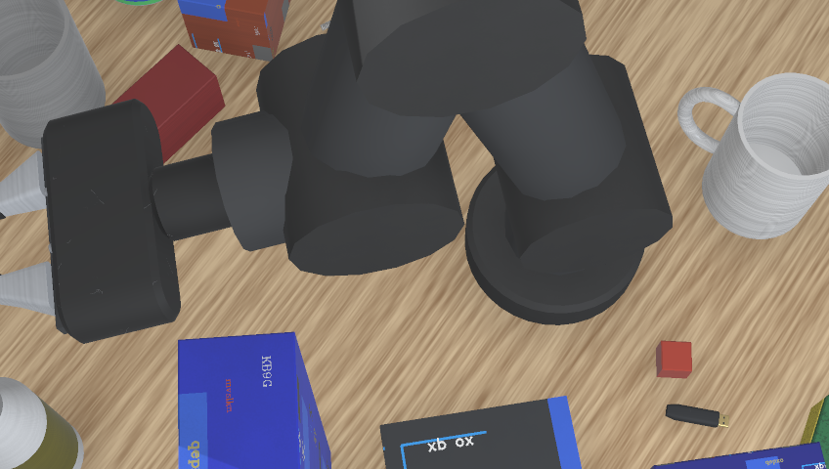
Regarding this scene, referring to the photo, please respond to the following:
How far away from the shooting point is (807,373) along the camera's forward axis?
33.10 inches

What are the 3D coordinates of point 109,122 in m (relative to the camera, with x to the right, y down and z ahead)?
(-0.165, -0.061, 0.675)

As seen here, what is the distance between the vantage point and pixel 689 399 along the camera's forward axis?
83.4cm

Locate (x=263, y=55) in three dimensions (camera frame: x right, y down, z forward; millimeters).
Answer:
(-112, -132, 918)

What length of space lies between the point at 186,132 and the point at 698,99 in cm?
35.8

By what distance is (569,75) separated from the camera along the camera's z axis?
58.3 cm

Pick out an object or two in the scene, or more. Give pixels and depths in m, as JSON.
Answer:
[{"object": "plug", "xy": [696, 415], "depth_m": 0.822}]

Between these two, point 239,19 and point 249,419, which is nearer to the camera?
point 249,419

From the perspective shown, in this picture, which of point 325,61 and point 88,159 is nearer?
point 325,61

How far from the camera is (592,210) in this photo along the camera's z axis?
0.691 m

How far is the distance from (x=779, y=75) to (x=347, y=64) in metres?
0.373

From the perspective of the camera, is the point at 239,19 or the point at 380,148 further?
the point at 239,19

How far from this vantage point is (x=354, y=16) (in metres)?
0.481

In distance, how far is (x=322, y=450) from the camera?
28.35 inches

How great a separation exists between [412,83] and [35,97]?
416 millimetres

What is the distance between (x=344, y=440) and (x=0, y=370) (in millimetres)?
238

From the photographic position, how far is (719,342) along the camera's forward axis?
2.784 ft

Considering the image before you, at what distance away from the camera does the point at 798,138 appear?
868 mm
